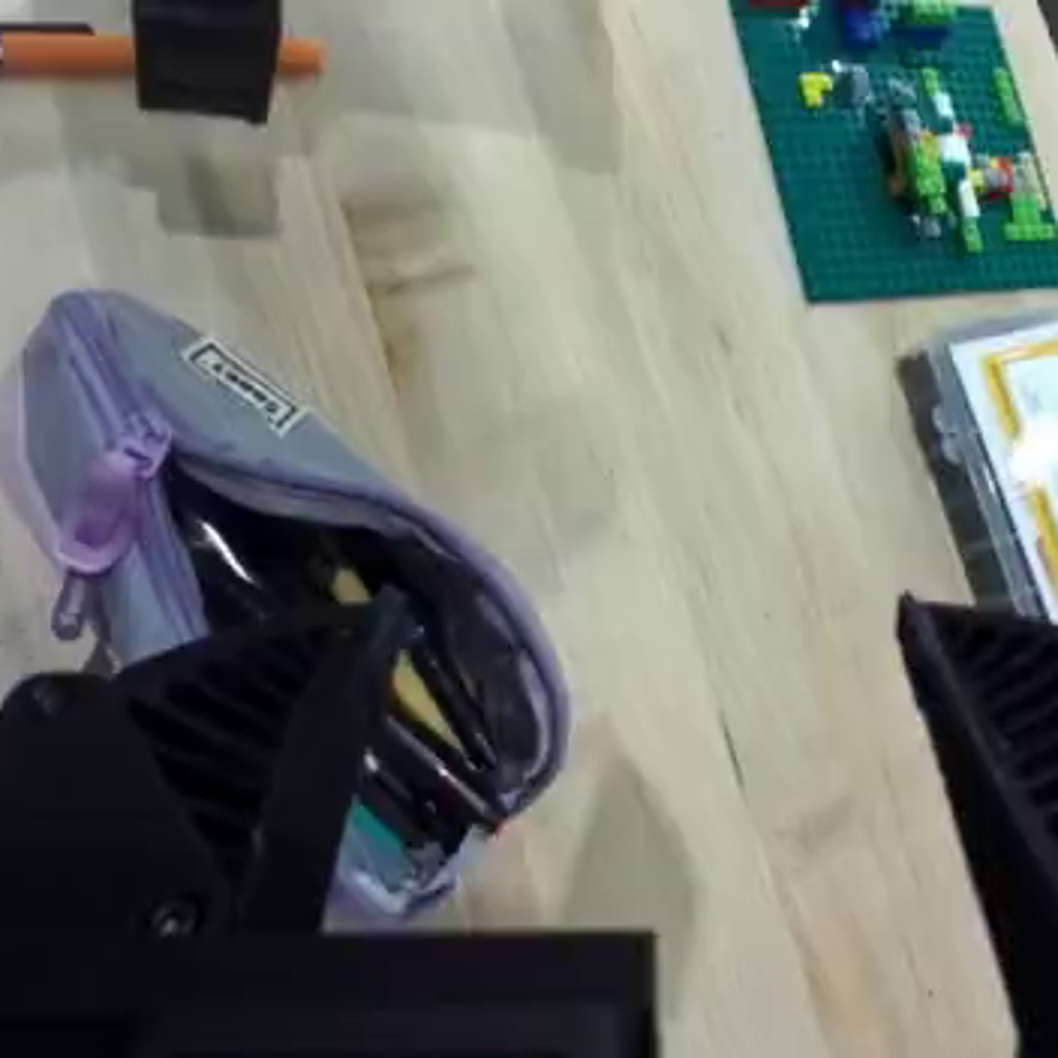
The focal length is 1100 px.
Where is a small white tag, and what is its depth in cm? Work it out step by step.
Location: (202, 356)
Edges: (192, 343), (294, 423)
Span in the image = √((294 - 192)² + (423 - 343)²) = 130 px
Actual span ≈ 4.1 cm
Depth = focal length × actual span / span in the image = 1100 × 4.1 / 130 = 34.7 cm
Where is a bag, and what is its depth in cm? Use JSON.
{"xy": [211, 515], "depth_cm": 33.8}
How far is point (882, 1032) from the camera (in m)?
0.43
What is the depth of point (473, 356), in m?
0.43
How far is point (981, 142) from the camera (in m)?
0.56
